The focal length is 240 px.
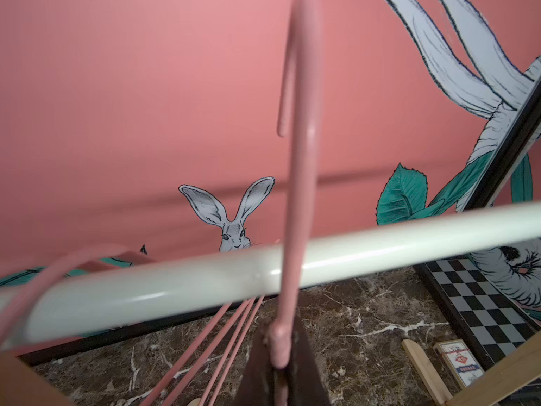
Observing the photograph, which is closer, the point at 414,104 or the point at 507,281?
the point at 414,104

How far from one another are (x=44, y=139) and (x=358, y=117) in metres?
0.465

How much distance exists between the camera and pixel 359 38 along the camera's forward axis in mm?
352

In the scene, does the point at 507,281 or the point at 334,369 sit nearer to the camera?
the point at 334,369

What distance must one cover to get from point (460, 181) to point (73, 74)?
0.806 m

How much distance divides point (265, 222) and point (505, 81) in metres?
0.565

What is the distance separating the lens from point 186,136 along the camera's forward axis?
0.347m

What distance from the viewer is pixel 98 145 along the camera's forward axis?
0.316m

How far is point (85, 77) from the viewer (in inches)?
10.75

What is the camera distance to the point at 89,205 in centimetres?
35.6

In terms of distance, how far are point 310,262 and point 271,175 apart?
370 millimetres

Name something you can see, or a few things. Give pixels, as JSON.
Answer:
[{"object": "pink hanger", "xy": [301, 172]}]

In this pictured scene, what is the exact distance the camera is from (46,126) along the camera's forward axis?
0.287 metres

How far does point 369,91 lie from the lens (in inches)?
15.93

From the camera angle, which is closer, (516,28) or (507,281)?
(516,28)

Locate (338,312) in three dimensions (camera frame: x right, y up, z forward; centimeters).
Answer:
(15.2, -22.9, 53.7)

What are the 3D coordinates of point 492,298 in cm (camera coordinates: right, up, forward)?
(50.7, -20.3, 53.7)

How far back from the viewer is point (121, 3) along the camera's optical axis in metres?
0.248
